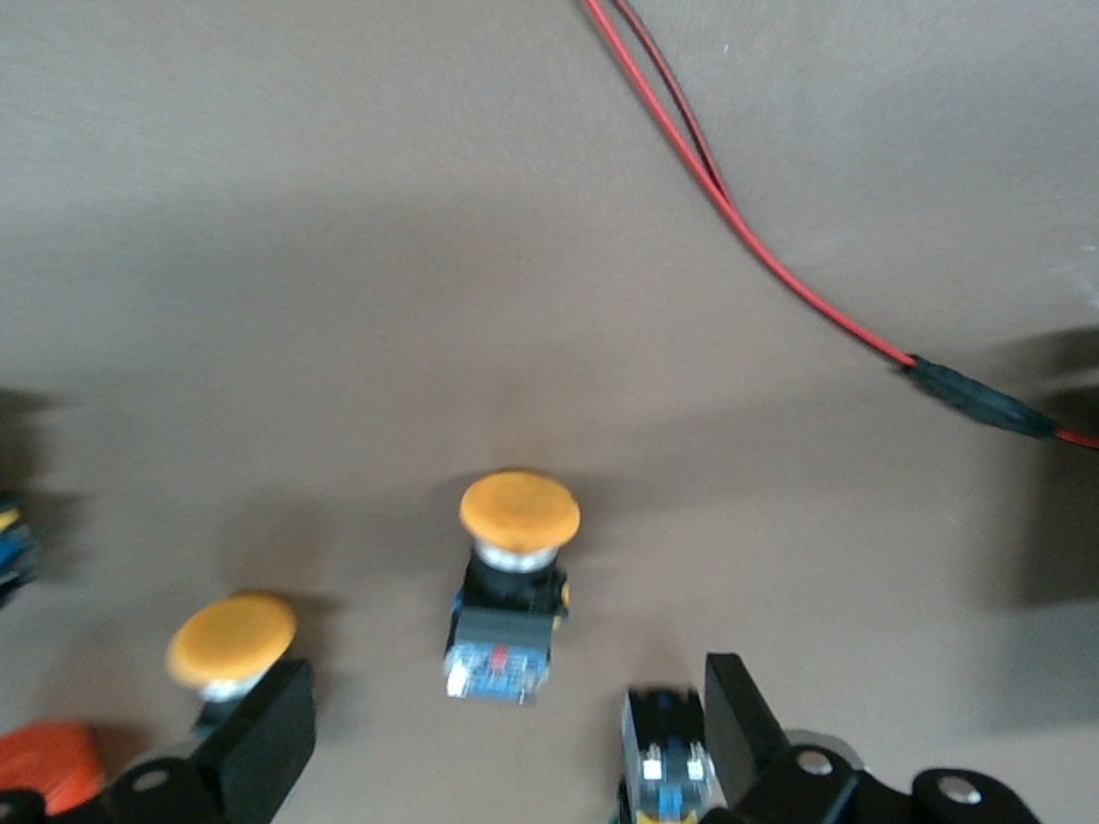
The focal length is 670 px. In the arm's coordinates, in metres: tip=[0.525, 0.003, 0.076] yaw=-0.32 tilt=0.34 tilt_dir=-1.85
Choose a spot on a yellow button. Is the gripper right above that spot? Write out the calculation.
Yellow button: pixel (517, 510)
Spot straight below the gripper: (518, 552)
Error right in the image ≈ 0.000 m
Error up in the image ≈ 0.009 m
Image right, in the arm's axes = (cos(yaw), sin(yaw)) = (cos(-0.32), sin(-0.32)) = (0.949, -0.315)
Image up, in the arm's axes = (-sin(yaw), cos(yaw)) = (0.315, 0.949)
Move = error right × image right + error up × image up = 0.000 × (0.949, -0.315) + 0.009 × (0.315, 0.949) = (0.003, 0.009) m
New position = tip + move = (0.525, 0.003) + (0.003, 0.009) = (0.528, 0.012) m
Distance to move = √(0.003² + 0.009²) = 0.009 m
Lined up (within 0.02 m)? 0.009 < 0.02, so yes
